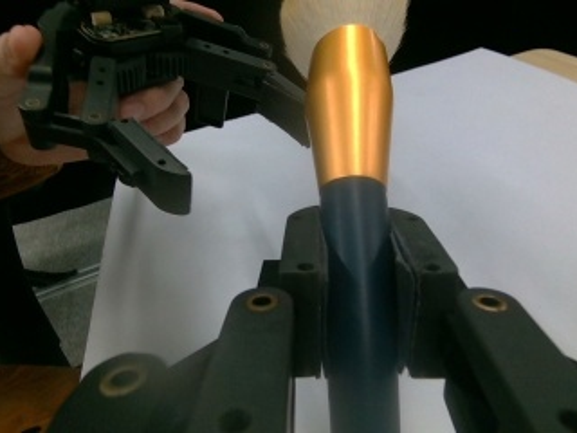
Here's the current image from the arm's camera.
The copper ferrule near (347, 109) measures 0.019 m across.
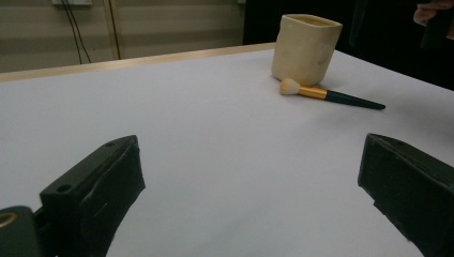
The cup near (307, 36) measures 0.094 m across.
